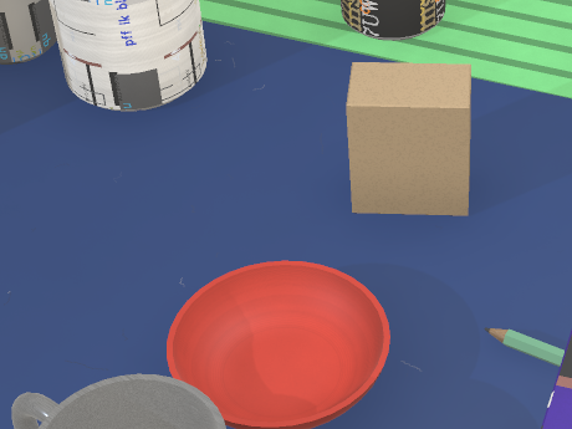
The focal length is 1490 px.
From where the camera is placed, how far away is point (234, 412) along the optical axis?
700mm

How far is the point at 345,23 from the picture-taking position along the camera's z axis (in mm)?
938

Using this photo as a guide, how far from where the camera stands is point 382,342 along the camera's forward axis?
701 millimetres

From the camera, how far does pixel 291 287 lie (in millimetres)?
744

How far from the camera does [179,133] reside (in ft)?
2.835

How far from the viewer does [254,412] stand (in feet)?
2.304

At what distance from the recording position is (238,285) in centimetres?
74.1
